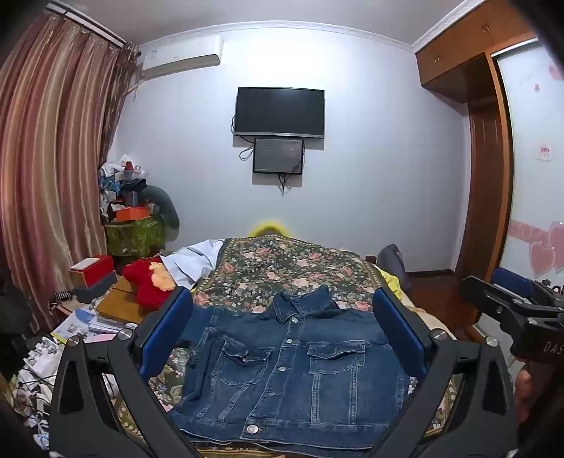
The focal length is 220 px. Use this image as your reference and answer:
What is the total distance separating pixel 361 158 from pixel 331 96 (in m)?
0.612

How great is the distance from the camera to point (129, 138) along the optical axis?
1.667m

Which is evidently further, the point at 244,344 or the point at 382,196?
the point at 382,196

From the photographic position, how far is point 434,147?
66.30 inches

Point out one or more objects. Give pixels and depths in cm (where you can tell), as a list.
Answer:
- wardrobe (486,158)
- floral bedspread (289,267): 98.2 cm
- blue denim jacket (289,366): 40.7 cm
- red garment (152,282): 67.1 cm
- white cloth (194,260): 90.5 cm

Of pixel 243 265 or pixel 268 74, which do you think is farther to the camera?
pixel 268 74

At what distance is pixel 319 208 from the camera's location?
183.9cm

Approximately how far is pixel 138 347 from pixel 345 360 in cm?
44.2

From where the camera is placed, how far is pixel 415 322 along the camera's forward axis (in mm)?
80

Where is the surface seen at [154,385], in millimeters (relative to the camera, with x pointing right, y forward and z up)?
(-292, 326, -361)

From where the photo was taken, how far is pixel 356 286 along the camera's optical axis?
0.742 metres

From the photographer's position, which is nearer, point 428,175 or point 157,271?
point 157,271

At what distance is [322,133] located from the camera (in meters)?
1.642

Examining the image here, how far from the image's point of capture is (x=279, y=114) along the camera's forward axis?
5.280 ft

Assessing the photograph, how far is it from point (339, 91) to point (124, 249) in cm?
228.5

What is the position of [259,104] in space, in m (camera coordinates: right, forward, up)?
(-0.189, 1.591, 1.014)

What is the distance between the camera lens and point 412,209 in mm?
1825

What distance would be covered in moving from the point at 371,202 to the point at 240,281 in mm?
1445
